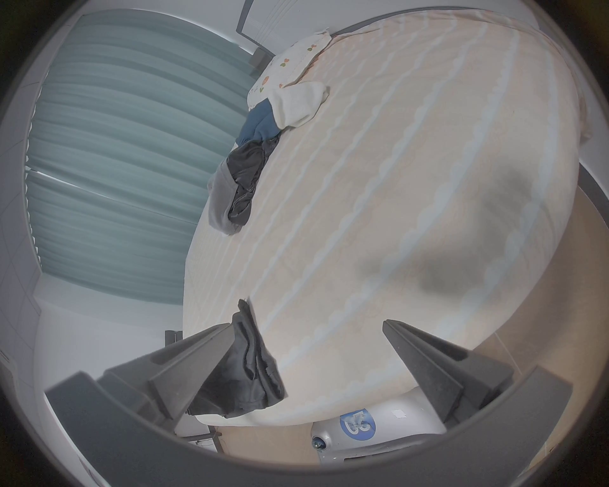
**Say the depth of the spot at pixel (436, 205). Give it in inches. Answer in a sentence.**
It's roughly 4.9 inches from the lens.

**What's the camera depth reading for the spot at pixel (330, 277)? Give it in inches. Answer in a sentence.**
That's 7.8 inches.

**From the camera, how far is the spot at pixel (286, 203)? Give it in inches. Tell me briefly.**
About 12.1 inches.

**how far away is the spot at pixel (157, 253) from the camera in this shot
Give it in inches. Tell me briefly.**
About 60.8 inches.

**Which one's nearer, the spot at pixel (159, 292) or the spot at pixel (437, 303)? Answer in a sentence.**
The spot at pixel (437, 303) sits closer.

